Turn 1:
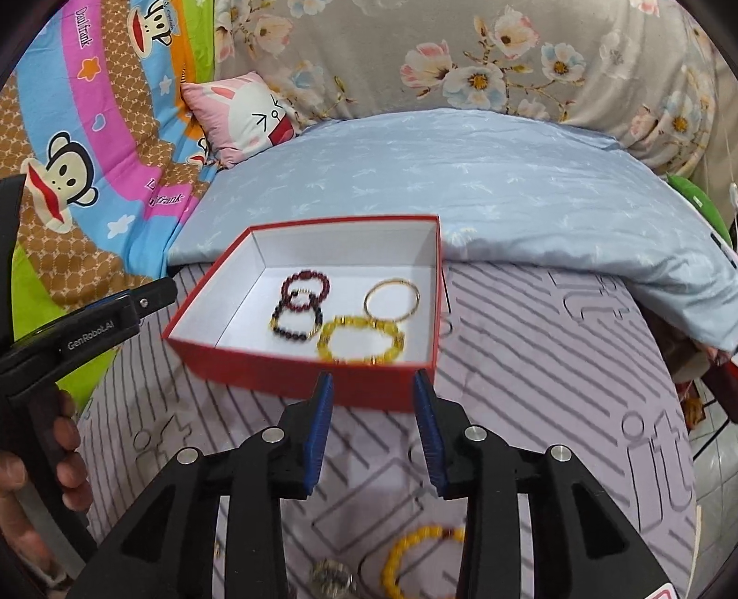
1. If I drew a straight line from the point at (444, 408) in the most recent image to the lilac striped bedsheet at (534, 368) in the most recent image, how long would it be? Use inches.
6.4 inches
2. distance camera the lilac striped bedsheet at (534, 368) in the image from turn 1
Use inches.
8.1 inches
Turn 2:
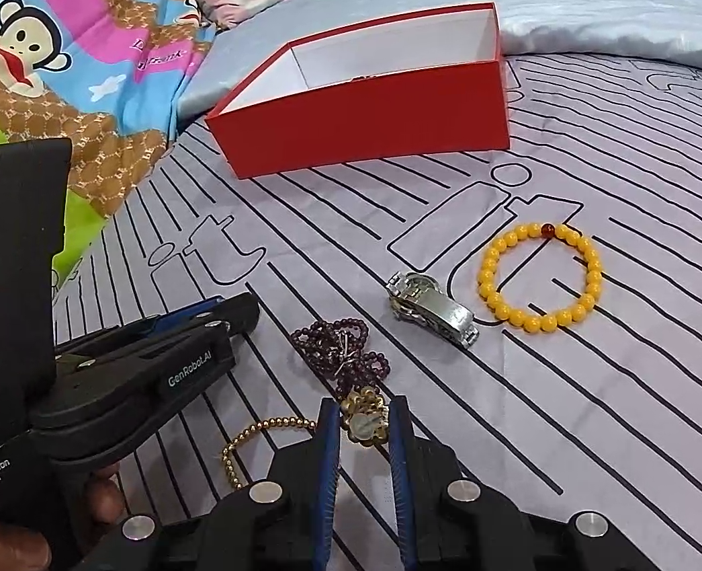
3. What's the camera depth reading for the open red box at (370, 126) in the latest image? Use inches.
10.8 inches
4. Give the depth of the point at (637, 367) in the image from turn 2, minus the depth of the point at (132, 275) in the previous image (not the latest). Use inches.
-9.5 inches
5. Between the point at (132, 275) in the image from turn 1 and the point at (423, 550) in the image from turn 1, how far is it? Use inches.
21.7 inches
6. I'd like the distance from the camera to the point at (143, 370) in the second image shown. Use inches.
4.4 inches
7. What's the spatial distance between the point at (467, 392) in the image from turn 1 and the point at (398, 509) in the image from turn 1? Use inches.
4.0 inches
